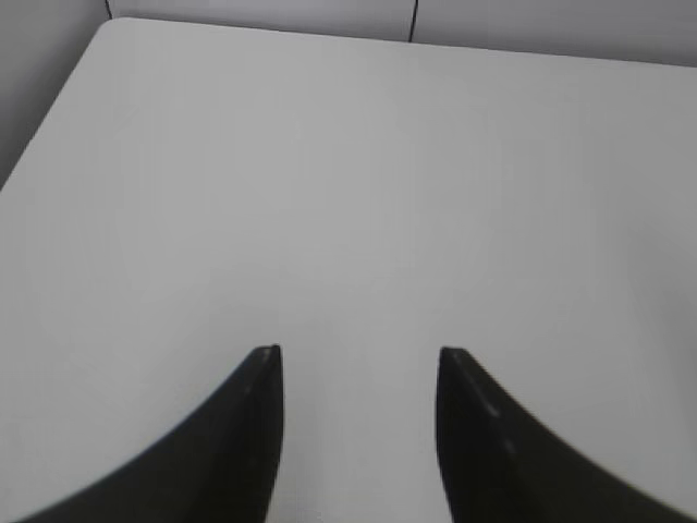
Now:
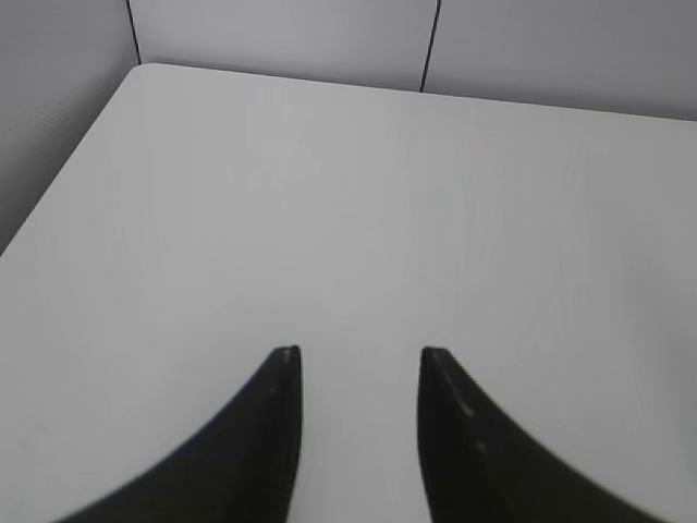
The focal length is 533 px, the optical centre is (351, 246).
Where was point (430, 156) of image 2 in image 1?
[418, 108]
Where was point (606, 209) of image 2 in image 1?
[601, 160]
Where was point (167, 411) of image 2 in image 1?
[147, 392]
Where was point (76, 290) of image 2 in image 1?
[46, 267]
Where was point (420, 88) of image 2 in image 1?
[410, 37]
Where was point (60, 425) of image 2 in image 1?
[36, 412]
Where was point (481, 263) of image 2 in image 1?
[472, 223]
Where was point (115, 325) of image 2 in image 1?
[90, 303]
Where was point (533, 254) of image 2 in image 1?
[525, 211]
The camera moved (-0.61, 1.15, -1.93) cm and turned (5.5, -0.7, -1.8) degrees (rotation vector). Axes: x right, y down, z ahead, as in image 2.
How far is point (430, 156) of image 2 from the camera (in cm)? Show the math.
In image 1: (418, 108)
Lens distortion: small
With the camera's turn undone = (418, 108) rotated by (-5.5, 0.7, 1.8) degrees = (427, 163)
Parallax in y = 163 − 156 = 7 px, too small to triangulate
Depth ≈ 53.8 cm
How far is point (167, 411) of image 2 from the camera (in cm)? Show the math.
In image 1: (147, 392)
Lens distortion: small
With the camera's turn undone = (147, 392) rotated by (-5.5, 0.7, 1.8) degrees = (143, 441)
Parallax in y = 441 − 411 = 30 px
Pixels from centre = 441 − 246 = 195 px
Depth = (focal length × move down − pixels from centre × move ahead) ÷ parallax = (533 × 1.15 − 195 × (-1.93)) ÷ 30 = (612.95 − (-376.35)) ÷ 30 = 989.3 ÷ 30 = 33.0 cm
